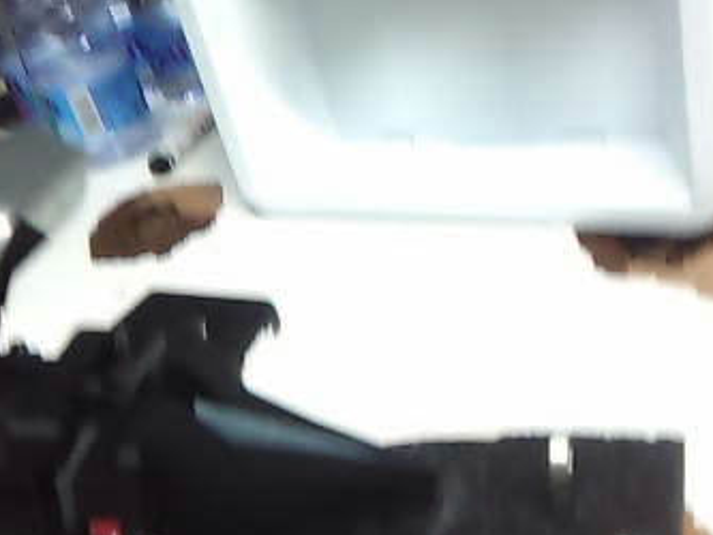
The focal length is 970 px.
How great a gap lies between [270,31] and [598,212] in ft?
0.618

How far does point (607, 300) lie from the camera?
15.16 inches

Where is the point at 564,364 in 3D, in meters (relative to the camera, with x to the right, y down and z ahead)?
(0.077, 0.036, 0.357)

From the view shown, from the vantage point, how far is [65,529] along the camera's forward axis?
242 millimetres

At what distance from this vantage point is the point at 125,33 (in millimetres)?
724

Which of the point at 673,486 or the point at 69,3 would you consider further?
the point at 69,3

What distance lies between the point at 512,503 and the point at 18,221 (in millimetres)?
145

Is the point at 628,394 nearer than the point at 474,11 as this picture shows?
Yes

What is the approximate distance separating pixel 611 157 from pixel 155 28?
0.396 metres

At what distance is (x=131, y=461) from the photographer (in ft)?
0.769

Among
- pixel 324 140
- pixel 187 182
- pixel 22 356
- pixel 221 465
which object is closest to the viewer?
pixel 221 465

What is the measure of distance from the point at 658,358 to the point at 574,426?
4.5cm

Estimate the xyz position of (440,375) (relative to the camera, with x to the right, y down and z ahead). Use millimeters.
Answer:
(32, 42, 371)

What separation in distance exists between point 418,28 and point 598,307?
0.165 metres

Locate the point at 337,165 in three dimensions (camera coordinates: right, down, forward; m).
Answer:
(-0.010, -0.054, 0.518)

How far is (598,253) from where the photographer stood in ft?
1.362

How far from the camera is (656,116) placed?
43.5 cm

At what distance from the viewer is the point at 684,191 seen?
40.5 cm

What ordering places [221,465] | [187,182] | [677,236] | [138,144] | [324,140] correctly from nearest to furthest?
1. [221,465]
2. [677,236]
3. [324,140]
4. [187,182]
5. [138,144]

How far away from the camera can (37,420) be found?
0.241 meters

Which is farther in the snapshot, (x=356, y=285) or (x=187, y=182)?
(x=187, y=182)

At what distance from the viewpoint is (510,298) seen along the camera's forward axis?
40.4 cm

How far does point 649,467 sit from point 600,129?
0.751ft
